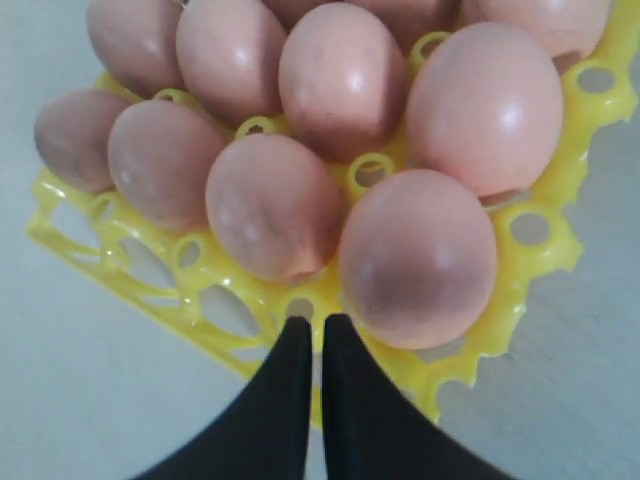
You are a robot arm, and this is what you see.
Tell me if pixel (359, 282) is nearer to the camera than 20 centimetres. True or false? True
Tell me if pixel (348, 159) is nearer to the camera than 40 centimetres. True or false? True
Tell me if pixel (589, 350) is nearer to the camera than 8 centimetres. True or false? False
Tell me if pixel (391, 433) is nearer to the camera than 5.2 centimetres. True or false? False
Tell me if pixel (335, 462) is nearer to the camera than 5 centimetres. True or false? False
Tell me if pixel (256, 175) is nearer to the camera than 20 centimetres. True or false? True
